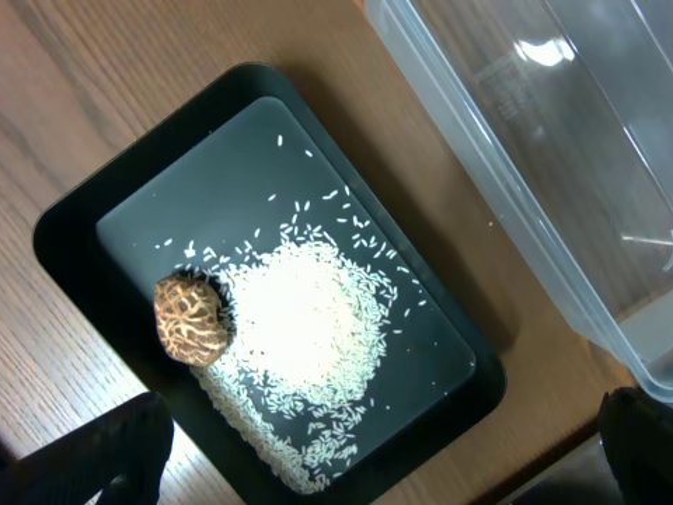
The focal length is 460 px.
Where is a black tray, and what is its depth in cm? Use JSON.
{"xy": [105, 229], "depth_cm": 31.2}
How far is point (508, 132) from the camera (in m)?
0.326
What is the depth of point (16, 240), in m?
0.309
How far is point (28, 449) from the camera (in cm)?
31.9
